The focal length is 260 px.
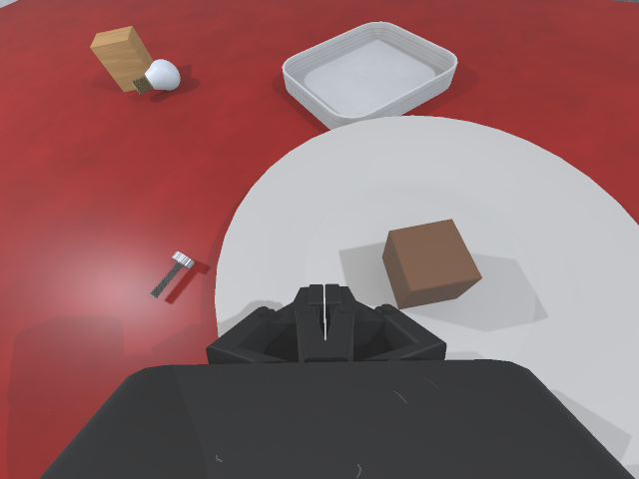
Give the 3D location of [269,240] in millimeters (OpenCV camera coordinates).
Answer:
(-35, 1, 181)

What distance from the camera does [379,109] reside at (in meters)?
0.230

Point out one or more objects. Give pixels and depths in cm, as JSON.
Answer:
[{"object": "tray", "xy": [368, 74], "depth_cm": 28.6}, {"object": "plate", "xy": [507, 224], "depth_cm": 18.0}, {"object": "bolt", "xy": [180, 264], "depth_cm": 18.5}, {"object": "bulb", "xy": [158, 77], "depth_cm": 29.2}, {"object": "block", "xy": [428, 263], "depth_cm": 13.4}]

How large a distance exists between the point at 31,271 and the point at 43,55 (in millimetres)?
413

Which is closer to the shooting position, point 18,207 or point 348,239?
point 348,239

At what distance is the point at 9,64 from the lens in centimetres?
39.4

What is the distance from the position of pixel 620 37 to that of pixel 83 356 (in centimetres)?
57.2

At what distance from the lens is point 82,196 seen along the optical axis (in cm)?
24.0

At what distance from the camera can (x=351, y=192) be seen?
20.7 cm

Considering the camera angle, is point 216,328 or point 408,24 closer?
point 216,328

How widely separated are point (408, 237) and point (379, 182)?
80mm

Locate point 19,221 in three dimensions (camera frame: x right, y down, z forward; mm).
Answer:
(-268, -16, 232)

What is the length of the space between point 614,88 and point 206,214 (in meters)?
0.390

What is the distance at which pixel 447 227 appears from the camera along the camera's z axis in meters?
0.144

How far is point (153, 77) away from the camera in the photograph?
0.955 feet

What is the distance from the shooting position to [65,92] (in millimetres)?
337

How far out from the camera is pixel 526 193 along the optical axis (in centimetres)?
18.2

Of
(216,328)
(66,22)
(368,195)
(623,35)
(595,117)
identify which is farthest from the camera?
(66,22)
